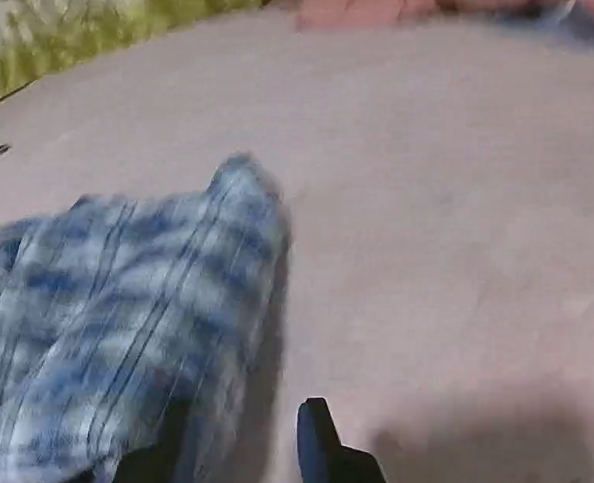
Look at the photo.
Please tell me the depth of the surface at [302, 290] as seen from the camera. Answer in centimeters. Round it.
29 centimeters.
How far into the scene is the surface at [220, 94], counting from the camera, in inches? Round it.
25 inches.
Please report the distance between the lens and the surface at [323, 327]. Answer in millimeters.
265 millimeters.
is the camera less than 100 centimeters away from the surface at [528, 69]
Yes.
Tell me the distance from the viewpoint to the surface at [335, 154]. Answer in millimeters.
425 millimeters.
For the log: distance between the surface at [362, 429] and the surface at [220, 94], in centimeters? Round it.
53 centimeters.
